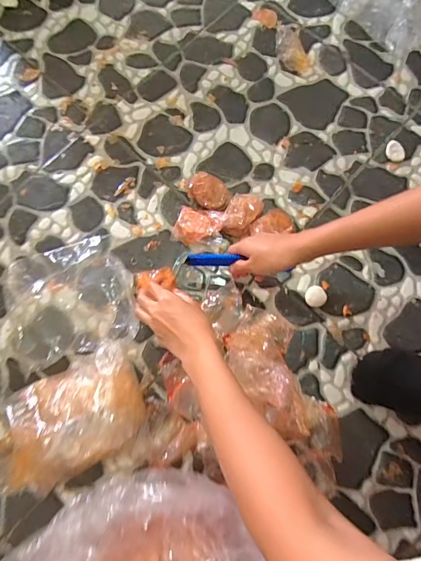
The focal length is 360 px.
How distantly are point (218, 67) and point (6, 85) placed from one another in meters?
0.384

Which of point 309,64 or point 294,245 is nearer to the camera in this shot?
point 294,245

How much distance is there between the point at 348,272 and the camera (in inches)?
22.43

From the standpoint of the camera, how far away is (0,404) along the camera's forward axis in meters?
0.539

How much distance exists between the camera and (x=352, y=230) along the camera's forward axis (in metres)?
0.361

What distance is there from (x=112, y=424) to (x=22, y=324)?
0.748 feet

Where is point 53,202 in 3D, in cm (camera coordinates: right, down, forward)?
(-26.2, -13.0, 60.9)

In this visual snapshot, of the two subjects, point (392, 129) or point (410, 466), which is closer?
point (410, 466)

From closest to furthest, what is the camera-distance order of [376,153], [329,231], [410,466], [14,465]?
1. [329,231]
2. [14,465]
3. [410,466]
4. [376,153]

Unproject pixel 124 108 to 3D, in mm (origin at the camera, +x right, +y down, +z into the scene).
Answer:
(-151, -303, 640)

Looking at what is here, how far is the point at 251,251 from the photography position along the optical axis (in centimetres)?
44.2

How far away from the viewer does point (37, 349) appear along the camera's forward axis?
546 mm

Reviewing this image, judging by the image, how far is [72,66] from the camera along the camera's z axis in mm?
664

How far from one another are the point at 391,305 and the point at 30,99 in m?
0.705

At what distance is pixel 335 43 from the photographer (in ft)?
2.161

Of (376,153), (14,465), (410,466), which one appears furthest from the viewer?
(376,153)

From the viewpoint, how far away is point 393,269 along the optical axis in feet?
1.858

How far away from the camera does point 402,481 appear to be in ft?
1.624

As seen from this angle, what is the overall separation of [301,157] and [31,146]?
464 millimetres

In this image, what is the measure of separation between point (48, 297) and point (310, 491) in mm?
465

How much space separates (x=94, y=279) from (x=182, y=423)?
0.255 meters

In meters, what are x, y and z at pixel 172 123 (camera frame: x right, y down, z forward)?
(-0.067, -0.275, 0.638)

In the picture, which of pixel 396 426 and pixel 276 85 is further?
pixel 276 85
